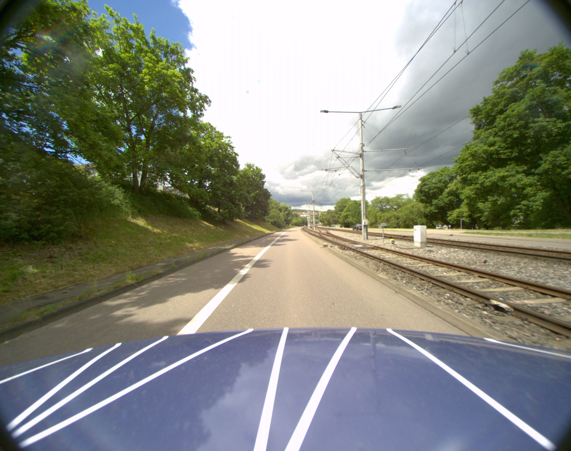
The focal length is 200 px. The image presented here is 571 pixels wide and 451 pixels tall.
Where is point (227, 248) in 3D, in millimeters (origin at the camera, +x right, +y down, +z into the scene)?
(-4004, 1394, 13692)

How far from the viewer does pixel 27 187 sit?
624 centimetres

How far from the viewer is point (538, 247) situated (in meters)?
10.6

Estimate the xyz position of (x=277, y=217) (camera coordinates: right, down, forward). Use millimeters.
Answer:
(-3406, -3919, 75285)

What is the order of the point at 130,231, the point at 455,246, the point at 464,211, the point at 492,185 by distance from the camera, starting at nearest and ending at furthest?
the point at 130,231, the point at 455,246, the point at 492,185, the point at 464,211

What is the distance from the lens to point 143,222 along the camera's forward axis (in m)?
12.9

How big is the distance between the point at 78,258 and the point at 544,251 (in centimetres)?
1817

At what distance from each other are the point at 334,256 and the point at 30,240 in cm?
1135

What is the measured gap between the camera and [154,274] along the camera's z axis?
669 cm

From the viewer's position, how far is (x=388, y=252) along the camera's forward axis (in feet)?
32.8

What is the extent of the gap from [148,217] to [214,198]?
41.1 feet

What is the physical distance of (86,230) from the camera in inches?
349

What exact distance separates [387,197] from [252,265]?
56754mm

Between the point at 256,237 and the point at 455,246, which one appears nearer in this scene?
the point at 455,246

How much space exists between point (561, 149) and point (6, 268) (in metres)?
34.1

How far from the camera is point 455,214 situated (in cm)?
4734

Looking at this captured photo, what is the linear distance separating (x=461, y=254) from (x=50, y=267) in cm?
1519

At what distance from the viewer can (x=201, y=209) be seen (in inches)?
1017

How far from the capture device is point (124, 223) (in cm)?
1145

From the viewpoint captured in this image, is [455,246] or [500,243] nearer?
[455,246]

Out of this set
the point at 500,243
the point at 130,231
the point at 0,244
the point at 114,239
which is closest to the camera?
the point at 0,244

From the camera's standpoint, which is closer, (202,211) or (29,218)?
(29,218)

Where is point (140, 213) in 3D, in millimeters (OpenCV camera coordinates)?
(-10185, -967, 13951)
